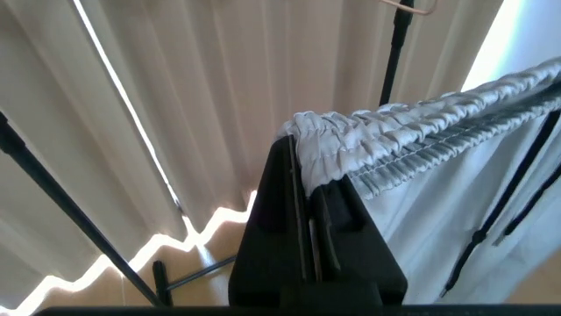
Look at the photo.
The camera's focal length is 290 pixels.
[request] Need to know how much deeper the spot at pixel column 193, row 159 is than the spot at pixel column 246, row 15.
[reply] 22.9 cm.
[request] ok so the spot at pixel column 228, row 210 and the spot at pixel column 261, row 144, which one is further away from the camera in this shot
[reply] The spot at pixel column 228, row 210.
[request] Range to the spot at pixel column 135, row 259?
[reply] 107.4 cm.
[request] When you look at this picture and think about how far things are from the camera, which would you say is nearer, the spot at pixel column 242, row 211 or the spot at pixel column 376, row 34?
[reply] The spot at pixel column 376, row 34.
